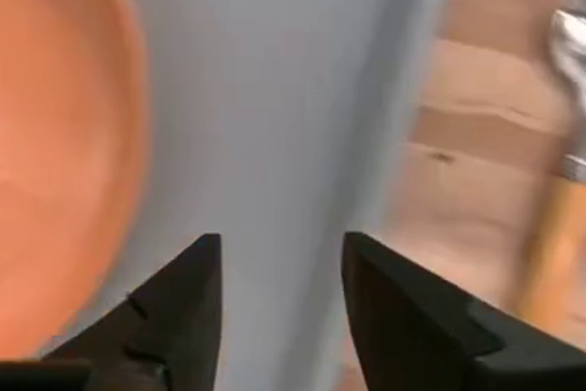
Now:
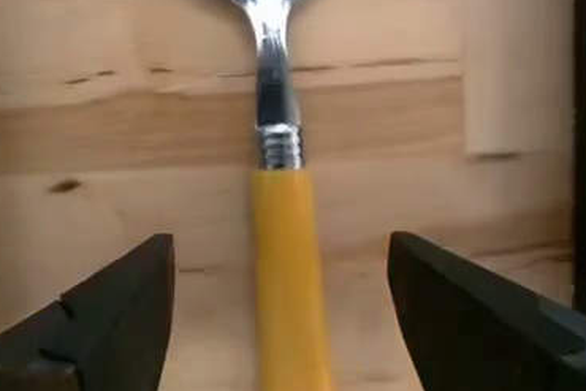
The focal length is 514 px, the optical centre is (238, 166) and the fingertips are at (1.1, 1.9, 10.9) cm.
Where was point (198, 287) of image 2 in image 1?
[488, 231]
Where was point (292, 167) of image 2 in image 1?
out of view
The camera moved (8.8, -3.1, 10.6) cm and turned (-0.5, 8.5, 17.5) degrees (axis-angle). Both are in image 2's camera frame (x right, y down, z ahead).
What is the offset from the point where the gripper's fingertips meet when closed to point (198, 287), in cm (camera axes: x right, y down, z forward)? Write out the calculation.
In image 1: (488, 231)
Lens distortion: small
With the camera's turn undone = (488, 231) rotated by (0.5, -8.5, -17.5) degrees = (407, 160)
Shift in x = 407 − 198 = 209 px
Pixels from centre = 407 − 238 = 169 px
Depth = (focal length × move right − pixels from centre × move ahead) ÷ shift = (514 × 8.8 − 169 × 10.6) ÷ 209 = (4523.2 − 1791.4) ÷ 209 = 2731.8 ÷ 209 = 13.1 cm
Right of the camera = (x − centre x) × depth ÷ focal length = (198 − 238) × 13.1 ÷ 514 = -1.0 cm
Down from the camera = (y − centre y) × depth ÷ focal length = (287 − 166) × 13.1 ÷ 514 = 3.1 cm
Offset = (right, down, depth) − fingertips = (-1.0, 3.1, 13.1) − (1.1, 1.9, 10.9) = (-2.1, 1.2, 2.2) cm
Between the fingers? no
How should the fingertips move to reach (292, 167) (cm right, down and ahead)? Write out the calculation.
In image 1: out of view, so can't triangulate
Depth ≈ 11.4 cm
Right of the camera = (x − centre x) × depth ÷ focal length = (292 − 238) × 11.4 ÷ 514 = 1.2 cm
Down from the camera = (y − centre y) × depth ÷ focal length = (167 − 166) × 11.4 ÷ 514 = 0.0 cm
Offset = (right, down, depth) − fingertips = (1.2, 0.0, 11.4) − (1.1, 1.9, 10.9) = (0.1, -1.9, 0.5) cm
Between the fingers? maybe
